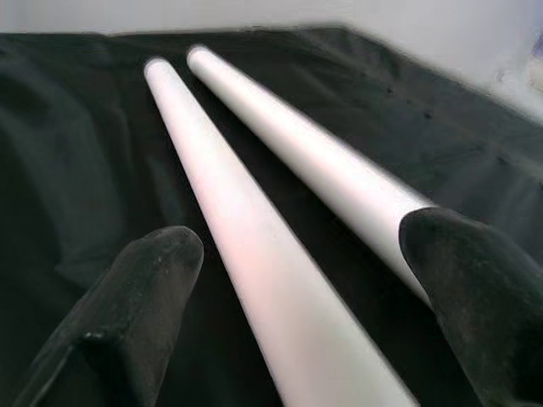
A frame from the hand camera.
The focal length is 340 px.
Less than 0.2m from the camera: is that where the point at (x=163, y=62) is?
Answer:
Nope.
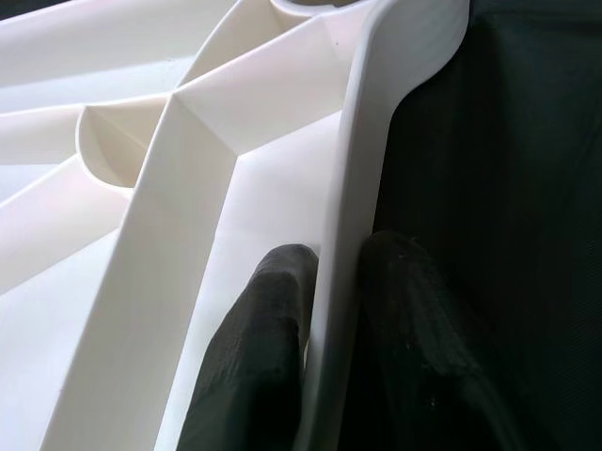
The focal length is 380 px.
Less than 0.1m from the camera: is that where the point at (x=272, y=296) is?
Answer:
Yep.
